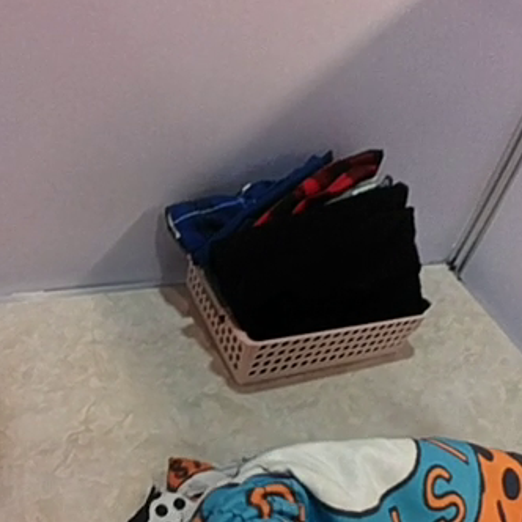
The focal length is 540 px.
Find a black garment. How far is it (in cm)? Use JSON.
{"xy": [329, 268], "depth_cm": 65.8}
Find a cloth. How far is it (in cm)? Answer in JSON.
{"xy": [206, 220], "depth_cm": 65.3}
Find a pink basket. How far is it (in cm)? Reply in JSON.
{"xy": [255, 362], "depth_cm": 62.1}
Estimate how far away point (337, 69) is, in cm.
64.1
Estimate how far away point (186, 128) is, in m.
0.61
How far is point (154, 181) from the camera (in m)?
0.64
